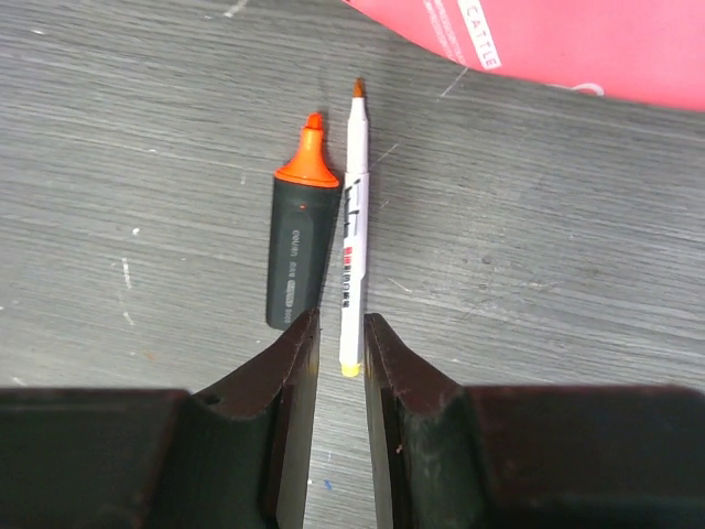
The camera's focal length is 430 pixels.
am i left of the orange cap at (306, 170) No
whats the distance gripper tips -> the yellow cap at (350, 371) 2.9 inches
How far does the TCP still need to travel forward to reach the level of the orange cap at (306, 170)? 2.4 inches
